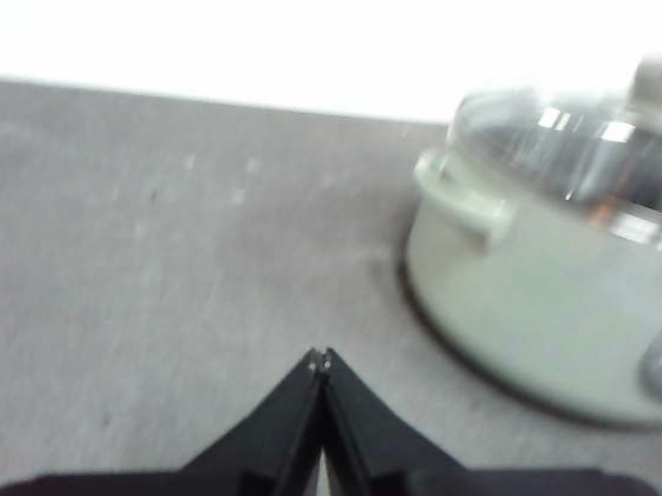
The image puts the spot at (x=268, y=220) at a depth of 49 cm.
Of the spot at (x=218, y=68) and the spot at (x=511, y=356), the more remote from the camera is the spot at (x=218, y=68).
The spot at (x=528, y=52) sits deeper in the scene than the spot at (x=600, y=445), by 47 cm.
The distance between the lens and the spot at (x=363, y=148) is 68 cm.
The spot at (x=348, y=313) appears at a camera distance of 40 cm.
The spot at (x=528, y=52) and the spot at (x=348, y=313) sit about 59 cm from each other.
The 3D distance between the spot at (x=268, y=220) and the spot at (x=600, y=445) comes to 31 cm.
